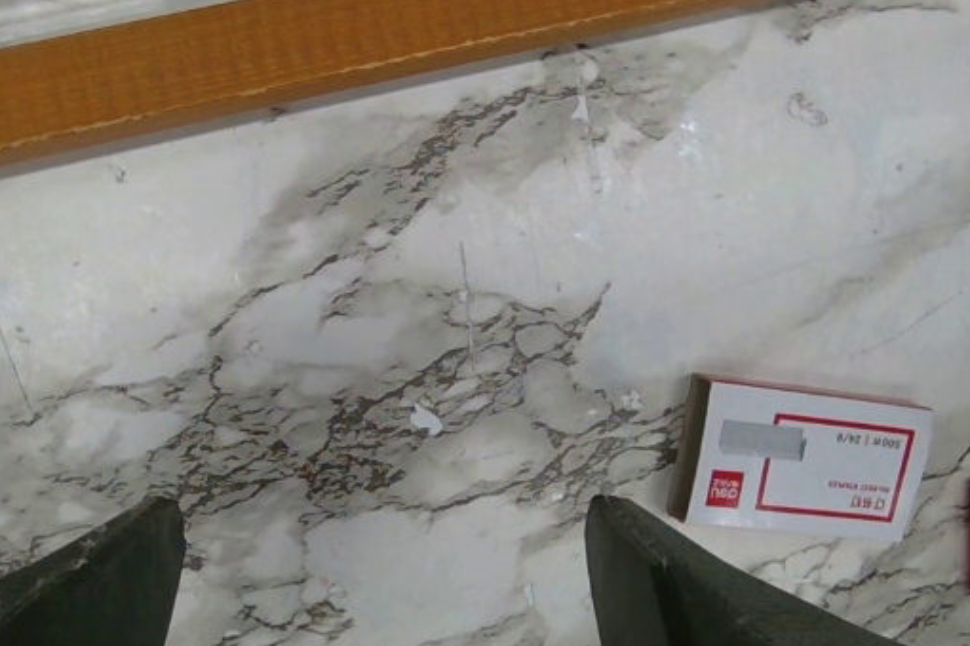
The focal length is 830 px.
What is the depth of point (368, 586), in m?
0.22
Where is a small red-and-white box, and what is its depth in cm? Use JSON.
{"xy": [797, 456], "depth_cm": 22.0}
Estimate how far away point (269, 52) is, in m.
0.17
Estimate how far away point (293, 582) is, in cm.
21.2
